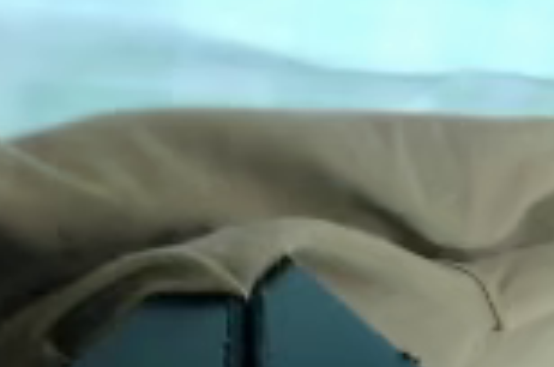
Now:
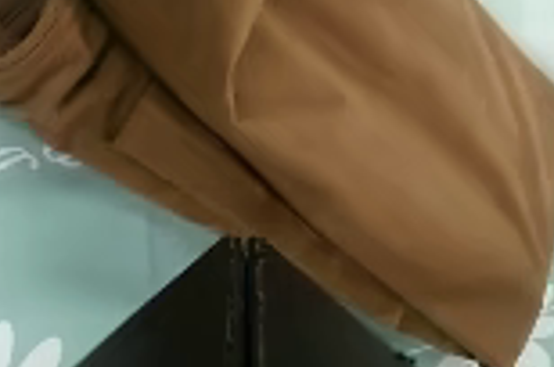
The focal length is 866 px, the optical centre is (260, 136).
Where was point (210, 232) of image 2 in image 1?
out of view
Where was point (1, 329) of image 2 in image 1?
out of view
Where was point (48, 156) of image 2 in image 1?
out of view
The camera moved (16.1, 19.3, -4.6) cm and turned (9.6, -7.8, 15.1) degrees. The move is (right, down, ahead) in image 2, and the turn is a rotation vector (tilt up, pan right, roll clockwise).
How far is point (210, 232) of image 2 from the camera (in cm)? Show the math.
Same point in image 1: out of view, so can't triangulate
Estimated depth ≈ 36.1 cm
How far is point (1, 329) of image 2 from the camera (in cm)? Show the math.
Same point in image 1: out of view, so can't triangulate
Estimated depth ≈ 30.3 cm
